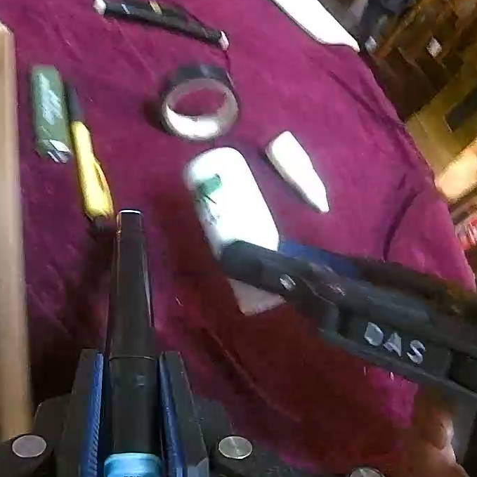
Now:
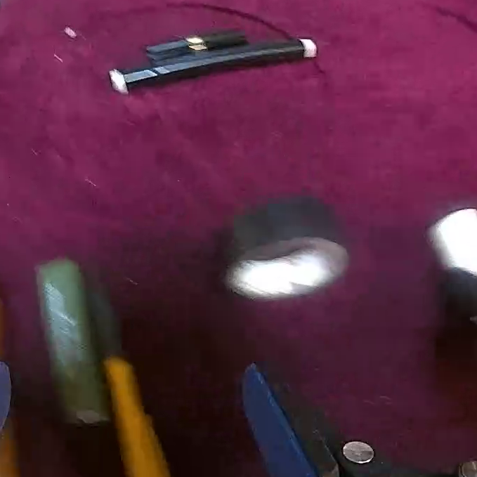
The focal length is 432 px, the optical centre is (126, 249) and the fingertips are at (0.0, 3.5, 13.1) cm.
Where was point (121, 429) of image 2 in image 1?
[80, 162]
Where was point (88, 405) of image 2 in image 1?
[60, 139]
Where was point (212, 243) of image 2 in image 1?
[145, 98]
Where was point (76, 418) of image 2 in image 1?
[51, 144]
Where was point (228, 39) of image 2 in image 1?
[175, 13]
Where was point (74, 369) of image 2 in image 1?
[53, 119]
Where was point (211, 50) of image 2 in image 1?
[162, 14]
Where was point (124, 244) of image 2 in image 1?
[90, 80]
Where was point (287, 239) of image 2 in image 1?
[211, 79]
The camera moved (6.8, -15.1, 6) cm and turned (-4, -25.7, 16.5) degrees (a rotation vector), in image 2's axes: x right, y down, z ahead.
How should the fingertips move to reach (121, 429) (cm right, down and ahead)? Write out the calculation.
Same point in image 1: (80, 162)
Lens distortion: large, but it has little effect on this depth
Without the rotation = (80, 162) rotated by (4, 25.7, -16.5) degrees = (248, 114)
Disparity in y = 114 − 429 = -315 px
Pixels from centre = 114 − 249 = -135 px
Depth = (focal length × move down − pixels from centre × move ahead) / disparity = (432 × (-15.1) − (-135) × 6) / (-315) = (-6523.2 − (-810)) / (-315) = -5713.2 / (-315) = 18.1 cm
Right of the camera ≈ -0.2 cm
Down from the camera ≈ 8.1 cm
Offset = (right, down, depth) − fingertips = (-0.2, 8.1, 18.1) − (0.0, 3.5, 13.1) = (-0.2, 4.6, 5.0) cm
Between the fingers? no
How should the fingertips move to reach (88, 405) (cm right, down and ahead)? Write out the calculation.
Same point in image 1: (60, 139)
Lens distortion: small
Without the rotation = (60, 139) rotated by (4, 25.7, -16.5) degrees = (221, 100)
Disparity in y = 100 − 405 = -305 px
Pixels from centre = 100 − 249 = -149 px
Depth = (focal length × move down − pixels from centre × move ahead) / disparity = (432 × (-15.1) − (-149) × 6) / (-305) = (-6523.2 − (-894)) / (-305) = -5629.2 / (-305) = 18.5 cm
Right of the camera ≈ -1.7 cm
Down from the camera ≈ 7.0 cm
Offset = (right, down, depth) − fingertips = (-1.7, 7.0, 18.5) − (0.0, 3.5, 13.1) = (-1.7, 3.5, 5.4) cm
Between the fingers? no
